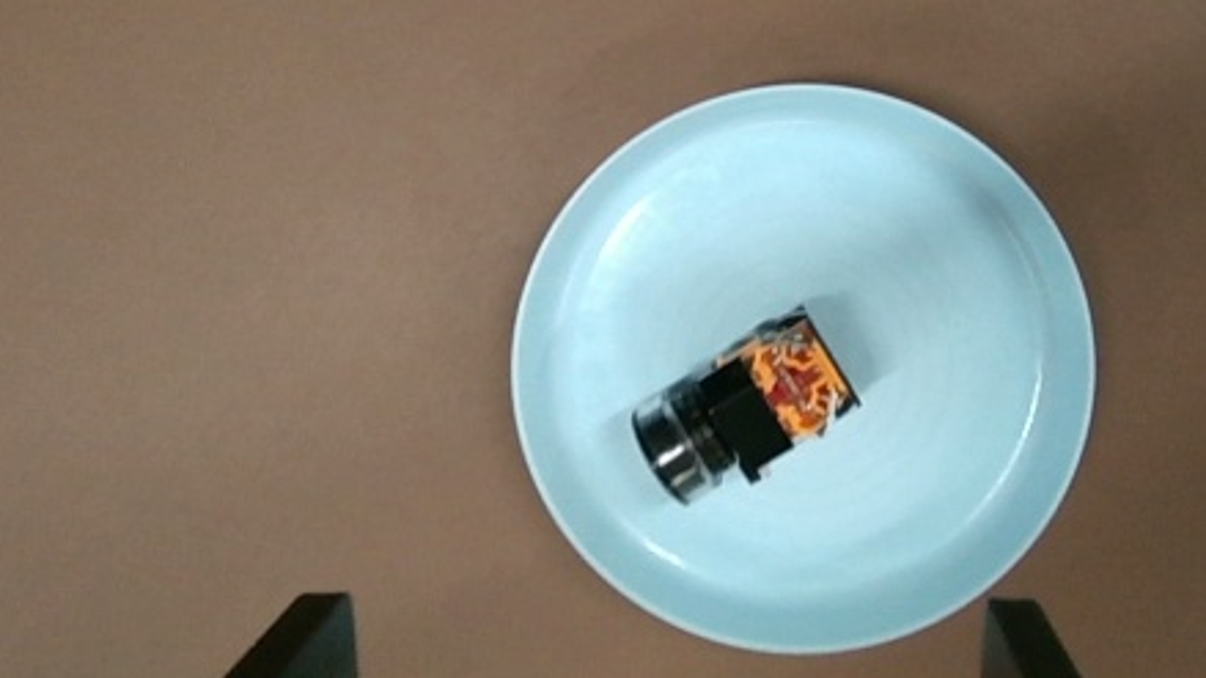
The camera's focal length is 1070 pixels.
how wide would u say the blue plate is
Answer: Maybe 18.6 cm.
